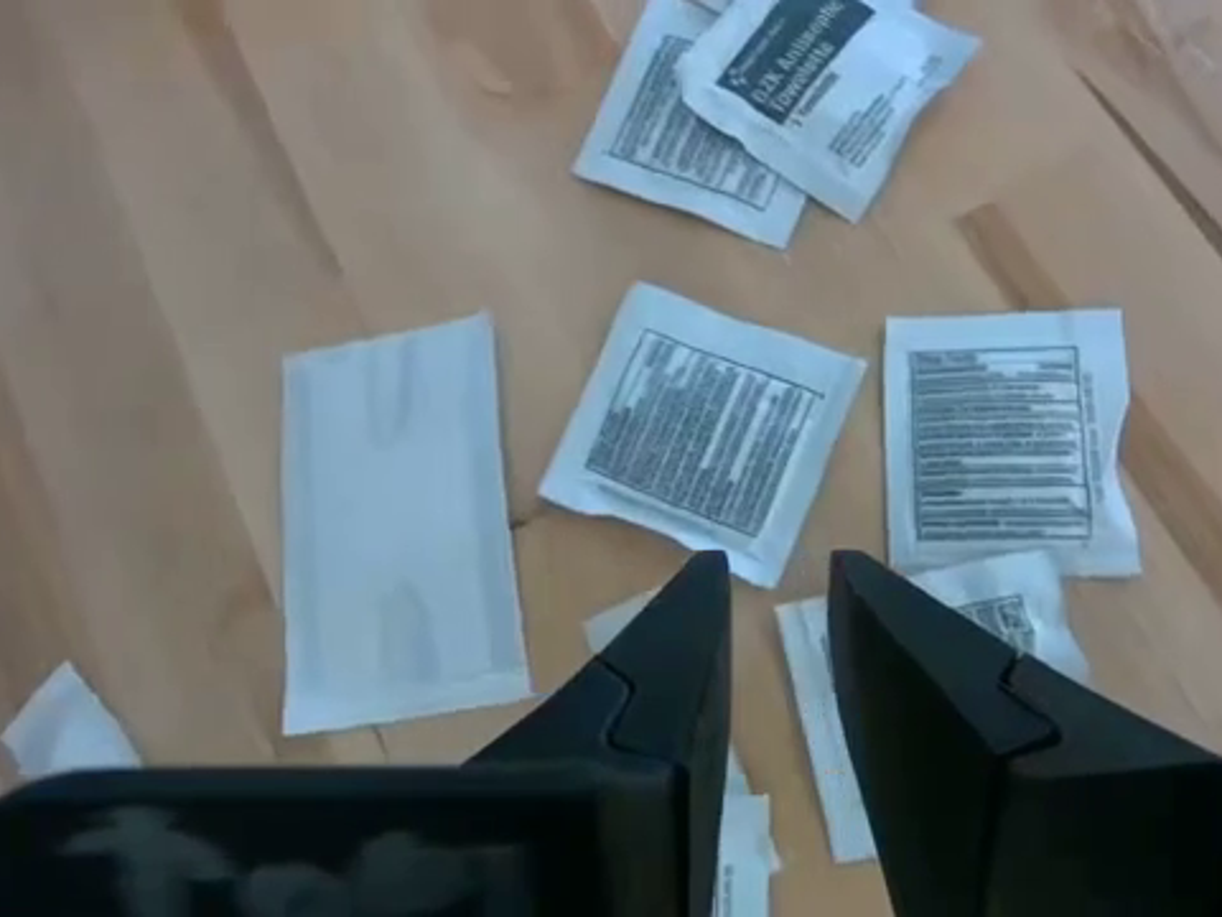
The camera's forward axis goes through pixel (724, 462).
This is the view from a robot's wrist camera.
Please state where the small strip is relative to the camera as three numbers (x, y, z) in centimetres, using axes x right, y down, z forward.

(1.7, 4.9, 16.7)

